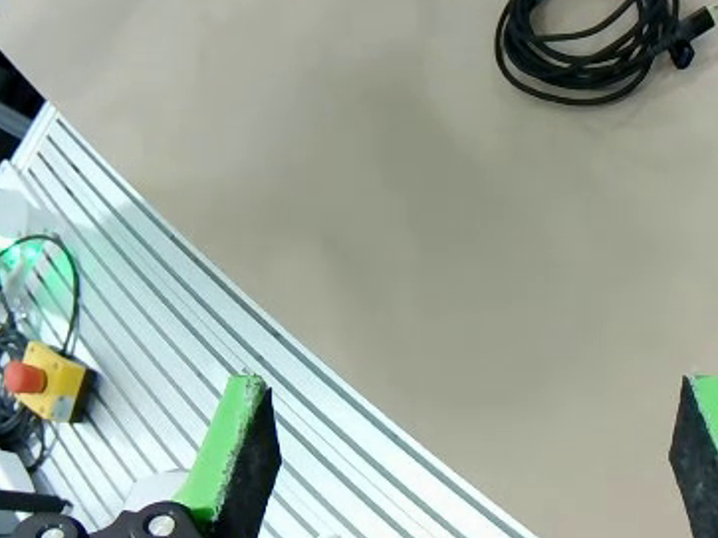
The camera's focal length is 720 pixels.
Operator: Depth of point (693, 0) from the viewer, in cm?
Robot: approximately 42.7 cm
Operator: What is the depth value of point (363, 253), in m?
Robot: approximately 0.509 m
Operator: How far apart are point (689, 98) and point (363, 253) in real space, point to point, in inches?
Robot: approximately 9.7 in
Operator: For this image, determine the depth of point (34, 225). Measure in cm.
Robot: approximately 99.2 cm
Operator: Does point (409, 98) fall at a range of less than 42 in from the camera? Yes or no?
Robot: yes
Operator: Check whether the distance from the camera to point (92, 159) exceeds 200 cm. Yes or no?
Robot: no
